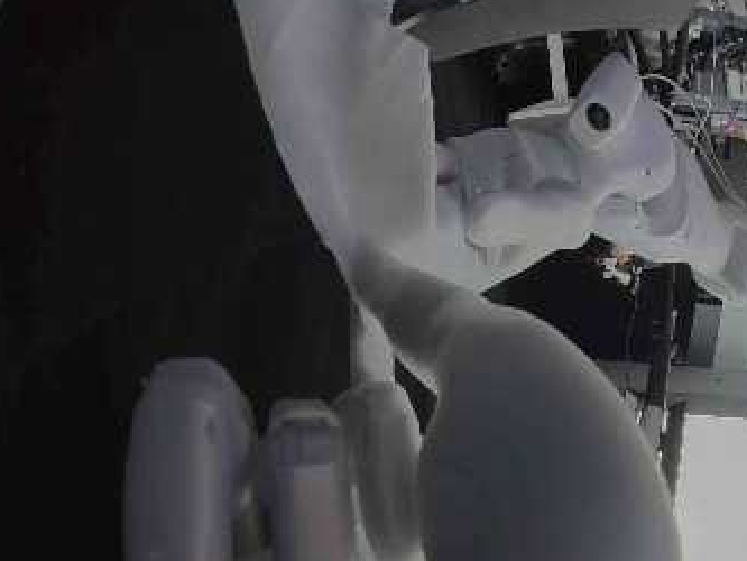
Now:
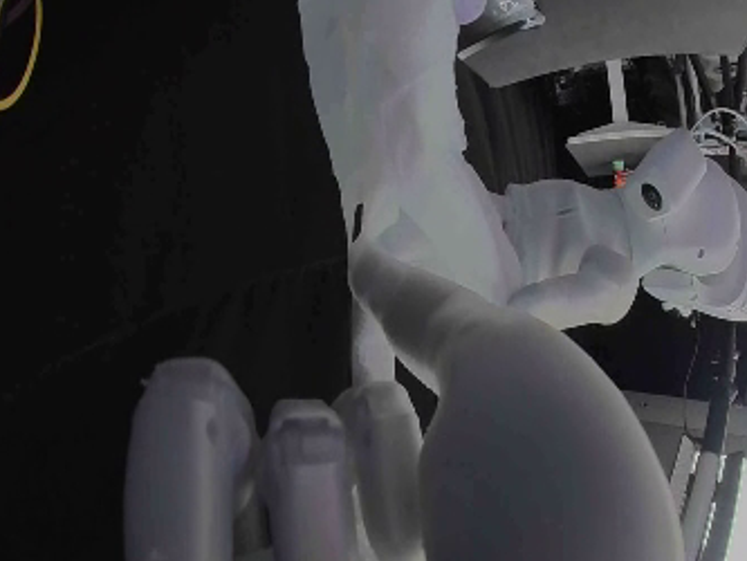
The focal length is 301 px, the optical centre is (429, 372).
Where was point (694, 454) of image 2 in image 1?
[638, 409]
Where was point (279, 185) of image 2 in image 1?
[213, 165]
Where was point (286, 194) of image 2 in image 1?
[220, 174]
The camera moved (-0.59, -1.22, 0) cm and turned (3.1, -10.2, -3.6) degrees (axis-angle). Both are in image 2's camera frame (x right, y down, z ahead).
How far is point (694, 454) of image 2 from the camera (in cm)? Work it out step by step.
Same point in image 1: (638, 409)
Lens distortion: too large to triangulate
Depth ≈ 43.4 cm
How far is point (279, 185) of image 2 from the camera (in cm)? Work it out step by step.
Same point in image 1: (213, 165)
Lens distortion: too large to triangulate
Depth ≈ 53.1 cm
